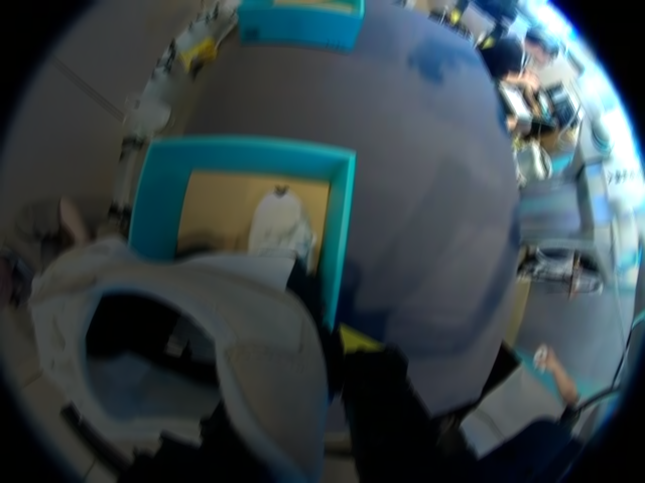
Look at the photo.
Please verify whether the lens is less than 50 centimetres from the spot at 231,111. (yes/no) Yes.
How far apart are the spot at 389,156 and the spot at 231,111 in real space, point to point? 35.3 centimetres or so.
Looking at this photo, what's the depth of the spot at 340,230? Depth: 25.4 centimetres.
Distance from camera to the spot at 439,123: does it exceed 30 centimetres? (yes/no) Yes.
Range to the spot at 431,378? That's 43.2 centimetres.
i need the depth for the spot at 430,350 It's roughly 42.7 centimetres from the lens.
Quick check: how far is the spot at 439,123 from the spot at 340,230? They're about 45.0 centimetres apart.
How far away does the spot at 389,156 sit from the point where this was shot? It's about 40.4 centimetres away.
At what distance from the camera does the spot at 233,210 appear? Looks like 36.1 centimetres.
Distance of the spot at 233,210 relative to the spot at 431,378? Looks like 62.3 centimetres.
